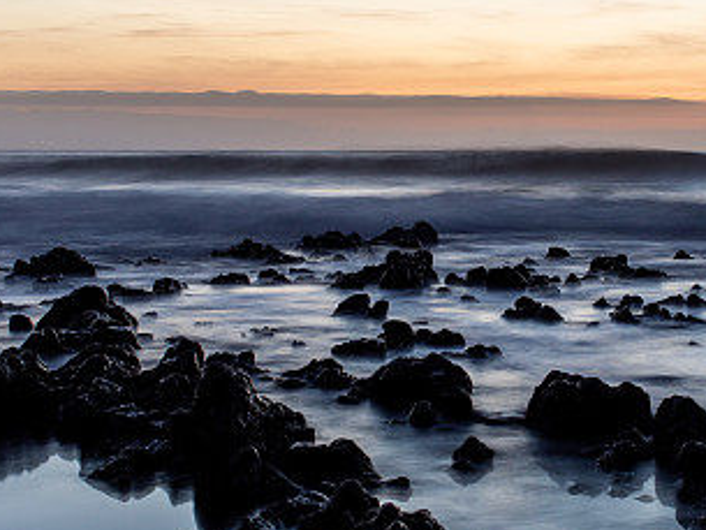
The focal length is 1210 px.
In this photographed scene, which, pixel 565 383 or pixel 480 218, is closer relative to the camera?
pixel 565 383

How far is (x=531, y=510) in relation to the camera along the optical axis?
6689 mm

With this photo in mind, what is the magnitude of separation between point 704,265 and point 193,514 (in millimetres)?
16762

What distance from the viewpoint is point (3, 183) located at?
56301mm

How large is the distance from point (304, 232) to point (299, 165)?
32.6 meters

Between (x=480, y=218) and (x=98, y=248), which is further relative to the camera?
(x=480, y=218)

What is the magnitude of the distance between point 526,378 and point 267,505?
4264 mm

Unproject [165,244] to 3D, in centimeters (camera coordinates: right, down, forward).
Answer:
(-437, -49, 2940)

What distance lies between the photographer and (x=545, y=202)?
130 ft

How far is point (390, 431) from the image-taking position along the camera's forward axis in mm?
8690

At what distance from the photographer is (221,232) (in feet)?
112

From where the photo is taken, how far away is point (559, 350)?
39.9ft

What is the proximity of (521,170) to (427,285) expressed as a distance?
151 feet

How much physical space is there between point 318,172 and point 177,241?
33.9 meters

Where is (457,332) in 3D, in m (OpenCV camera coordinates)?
(1.15, 0.74, 13.21)

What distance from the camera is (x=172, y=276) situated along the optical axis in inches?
828

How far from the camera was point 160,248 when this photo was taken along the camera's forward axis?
28092 millimetres

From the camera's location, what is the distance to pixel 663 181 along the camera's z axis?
52975mm

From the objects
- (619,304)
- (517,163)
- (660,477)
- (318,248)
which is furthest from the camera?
(517,163)

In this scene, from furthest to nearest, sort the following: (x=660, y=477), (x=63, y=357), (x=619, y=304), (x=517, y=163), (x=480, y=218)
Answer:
(x=517, y=163) → (x=480, y=218) → (x=619, y=304) → (x=63, y=357) → (x=660, y=477)

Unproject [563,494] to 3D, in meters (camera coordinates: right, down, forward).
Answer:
(1.24, 1.35, 7.00)

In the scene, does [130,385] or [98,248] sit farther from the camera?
[98,248]

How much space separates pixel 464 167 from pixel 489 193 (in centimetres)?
1982
